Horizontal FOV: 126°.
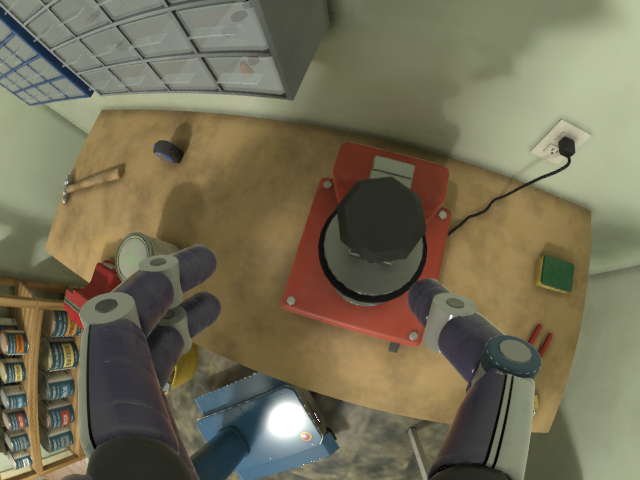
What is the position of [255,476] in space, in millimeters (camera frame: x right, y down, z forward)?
(-323, 1184, 1091)

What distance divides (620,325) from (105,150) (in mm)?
1946

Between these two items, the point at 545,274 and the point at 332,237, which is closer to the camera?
the point at 332,237

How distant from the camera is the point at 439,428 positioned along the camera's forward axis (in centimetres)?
122.0

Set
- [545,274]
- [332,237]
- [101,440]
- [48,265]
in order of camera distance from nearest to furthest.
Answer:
[101,440]
[332,237]
[545,274]
[48,265]

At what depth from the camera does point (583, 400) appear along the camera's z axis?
27.25 inches

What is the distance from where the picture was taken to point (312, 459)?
3.588 feet

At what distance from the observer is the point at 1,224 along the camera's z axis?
73.4cm

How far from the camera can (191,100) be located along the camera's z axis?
2.152ft

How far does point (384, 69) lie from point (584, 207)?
61.1 cm

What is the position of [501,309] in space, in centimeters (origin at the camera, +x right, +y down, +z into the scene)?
(37.5, 14.4, 50.7)

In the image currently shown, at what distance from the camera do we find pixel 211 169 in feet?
2.156

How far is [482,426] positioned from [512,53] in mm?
433

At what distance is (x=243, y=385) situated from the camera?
1.208 metres

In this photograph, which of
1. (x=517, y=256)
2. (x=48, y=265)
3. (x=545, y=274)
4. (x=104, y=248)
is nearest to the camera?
(x=545, y=274)

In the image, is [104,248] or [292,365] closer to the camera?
[292,365]

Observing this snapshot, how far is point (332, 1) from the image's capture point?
299 mm

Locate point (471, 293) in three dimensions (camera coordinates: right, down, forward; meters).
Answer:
(0.305, 0.108, 0.524)

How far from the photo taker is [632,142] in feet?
0.878

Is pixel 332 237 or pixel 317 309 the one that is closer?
pixel 332 237

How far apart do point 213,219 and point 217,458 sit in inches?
36.04

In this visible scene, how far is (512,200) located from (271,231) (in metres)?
0.542

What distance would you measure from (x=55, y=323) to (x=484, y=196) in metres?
1.731
